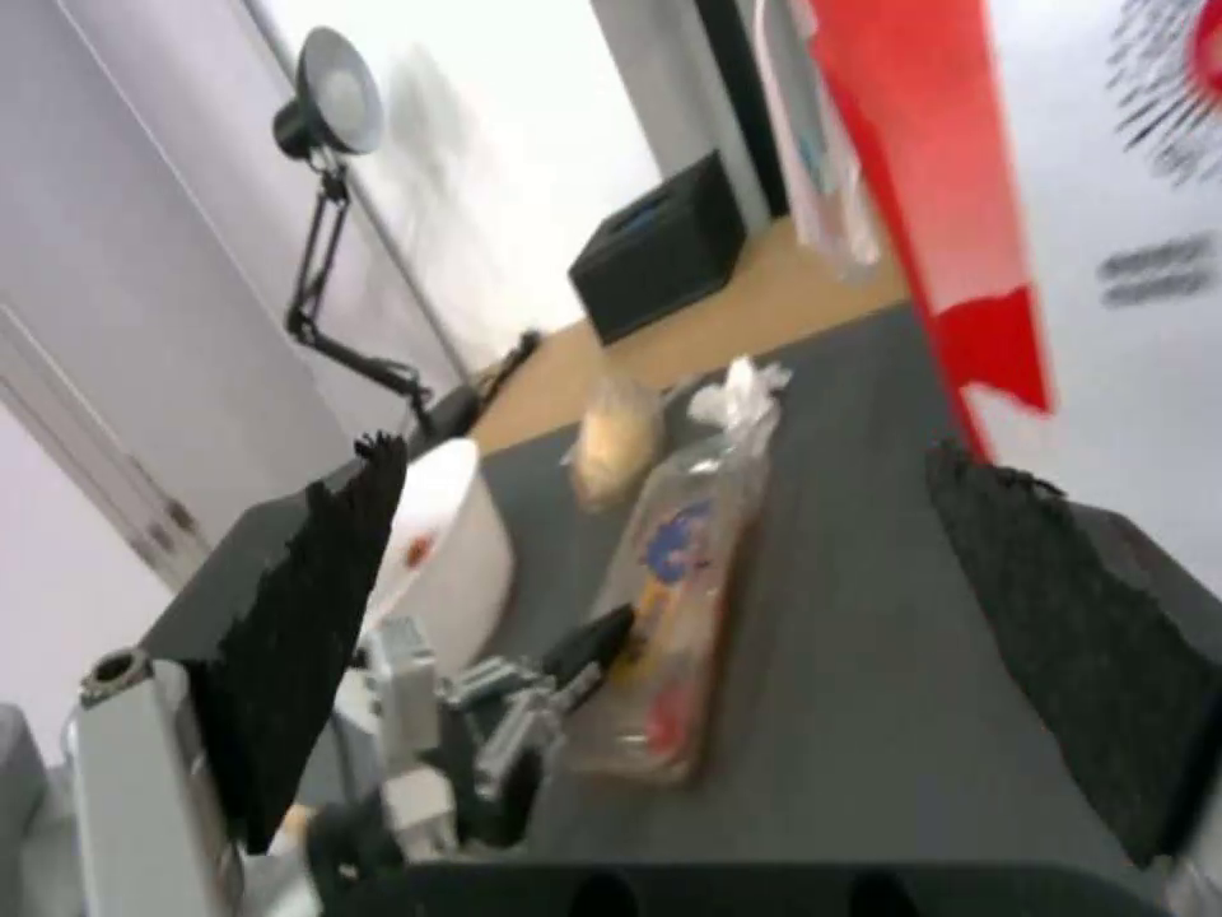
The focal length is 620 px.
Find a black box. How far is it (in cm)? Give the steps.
Position in the image: (668, 250)
Edges: (577, 290), (738, 209)
Apparent size = √((738 - 577)² + (290 - 209)²) = 180 px
Real size ≈ 22.7 cm
Depth = focal length · real size / apparent size = 620 · 22.7 / 180 = 78.2 cm
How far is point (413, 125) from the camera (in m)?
1.000
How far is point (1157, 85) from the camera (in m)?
0.133
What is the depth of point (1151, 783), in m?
0.073
